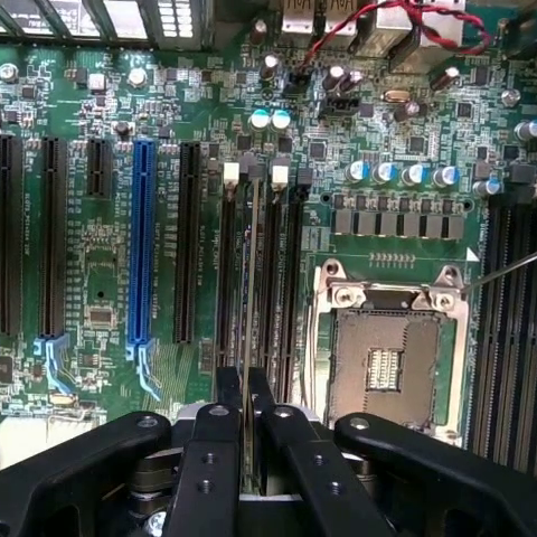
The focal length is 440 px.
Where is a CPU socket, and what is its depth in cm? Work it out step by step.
Pixel: (386, 358)
Endpoints: (333, 347), (464, 355)
Span in the image = √((464 - 333)² + (355 - 347)²) = 131 px
Physical span ≈ 6.3 cm
Depth = focal length · physical span / span in the image = 440 · 6.3 / 131 = 21.2 cm
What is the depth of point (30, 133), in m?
0.20
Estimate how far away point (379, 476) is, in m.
0.10
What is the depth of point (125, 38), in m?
0.19
